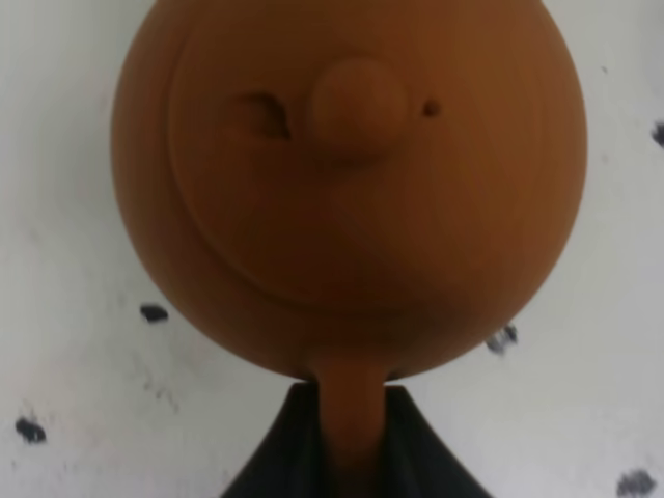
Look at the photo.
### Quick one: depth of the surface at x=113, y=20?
The surface at x=113, y=20 lies at roughly 20.9 centimeters from the camera.

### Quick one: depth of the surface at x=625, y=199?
The surface at x=625, y=199 lies at roughly 19.6 centimeters from the camera.

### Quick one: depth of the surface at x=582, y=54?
The surface at x=582, y=54 lies at roughly 19.6 centimeters from the camera.

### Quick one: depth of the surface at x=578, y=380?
The surface at x=578, y=380 lies at roughly 19.8 centimeters from the camera.

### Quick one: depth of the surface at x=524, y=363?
The surface at x=524, y=363 lies at roughly 19.9 centimeters from the camera.

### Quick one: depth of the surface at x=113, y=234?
The surface at x=113, y=234 lies at roughly 21.0 centimeters from the camera.

